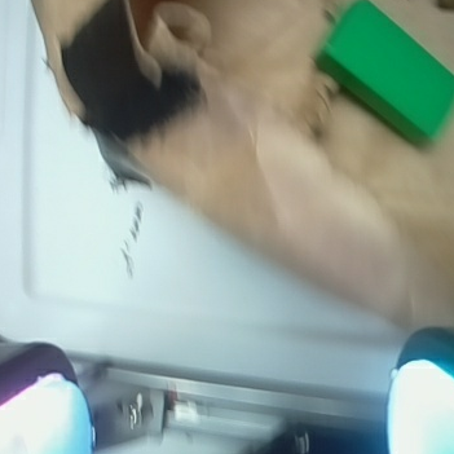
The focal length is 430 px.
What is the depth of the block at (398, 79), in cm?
17.8
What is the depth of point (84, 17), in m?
0.09
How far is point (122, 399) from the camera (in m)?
0.21
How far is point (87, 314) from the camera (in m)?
0.22
